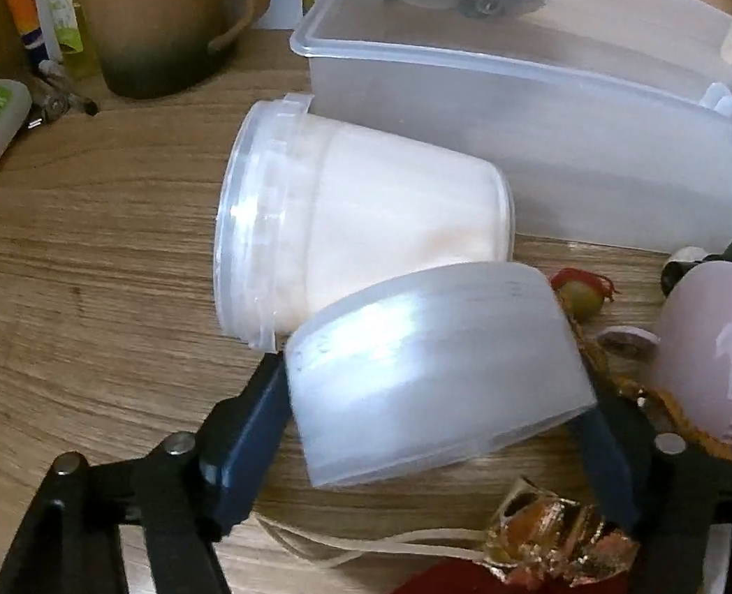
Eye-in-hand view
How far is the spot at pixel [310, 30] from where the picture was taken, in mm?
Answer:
Around 98mm.
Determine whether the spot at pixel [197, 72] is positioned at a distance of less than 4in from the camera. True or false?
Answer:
False
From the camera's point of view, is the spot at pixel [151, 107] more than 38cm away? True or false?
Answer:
False
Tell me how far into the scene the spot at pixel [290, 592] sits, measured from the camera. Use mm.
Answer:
The depth is 98mm.
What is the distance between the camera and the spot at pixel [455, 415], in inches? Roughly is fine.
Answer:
It's 3in away.
